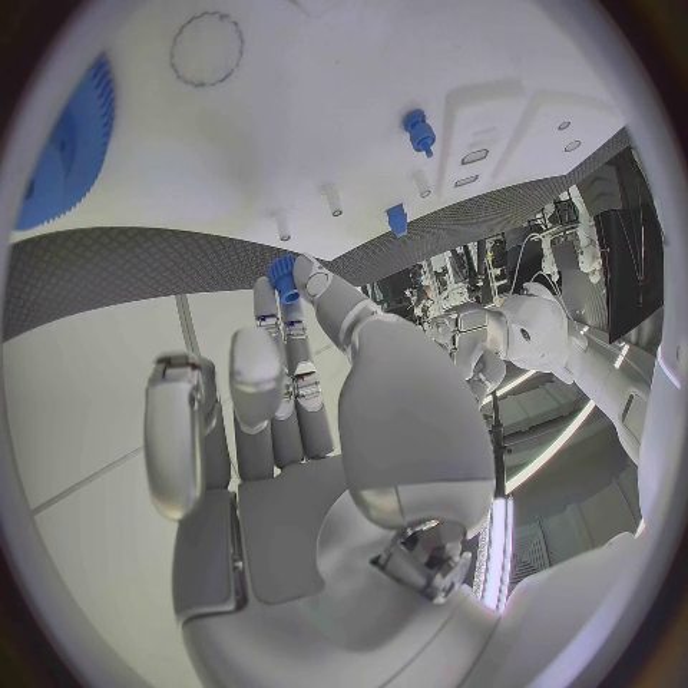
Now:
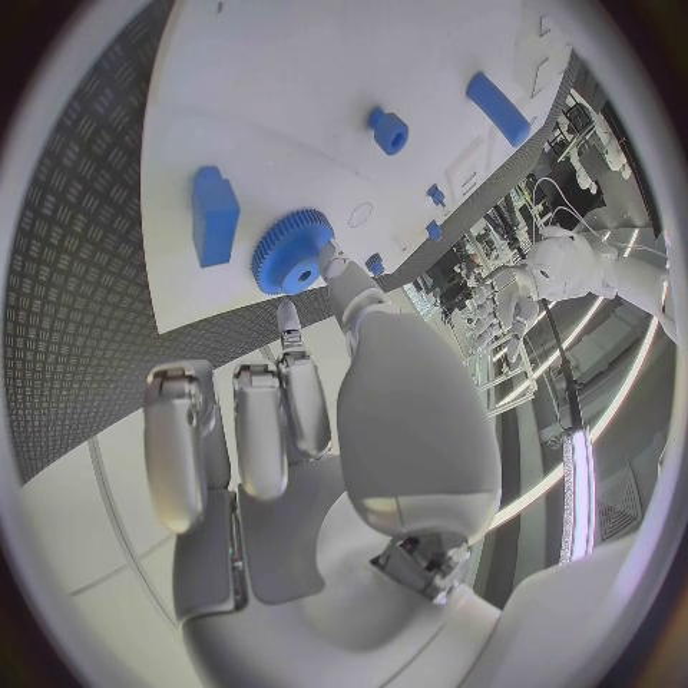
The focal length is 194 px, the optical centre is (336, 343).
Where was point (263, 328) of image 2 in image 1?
[92, 280]
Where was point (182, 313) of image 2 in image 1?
out of view
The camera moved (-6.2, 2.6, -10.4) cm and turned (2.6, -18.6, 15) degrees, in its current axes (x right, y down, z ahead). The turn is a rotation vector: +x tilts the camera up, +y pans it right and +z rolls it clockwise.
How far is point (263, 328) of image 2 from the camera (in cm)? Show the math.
Same point in image 1: (92, 280)
Lens distortion: too large to triangulate
Depth ≈ 22.9 cm
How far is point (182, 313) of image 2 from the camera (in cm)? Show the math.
Same point in image 1: out of view, so can't triangulate
Depth ≈ 10.5 cm
